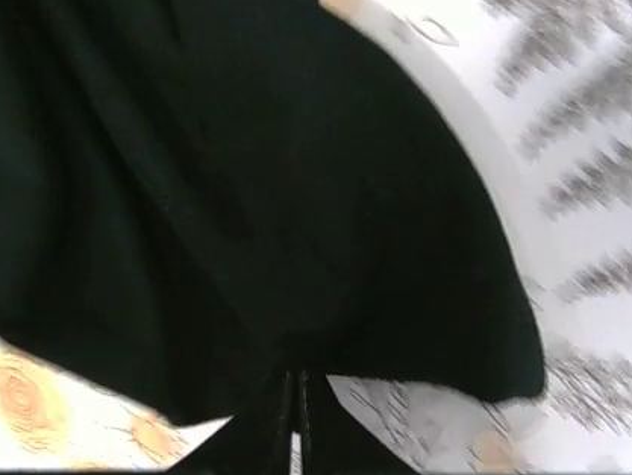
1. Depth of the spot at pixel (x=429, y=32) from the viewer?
Roughly 121 mm.
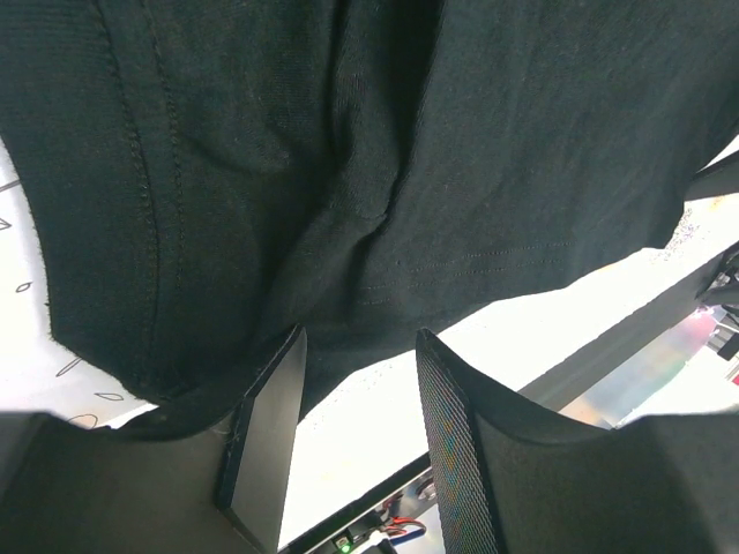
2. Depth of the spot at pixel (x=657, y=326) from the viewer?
Roughly 512 mm.
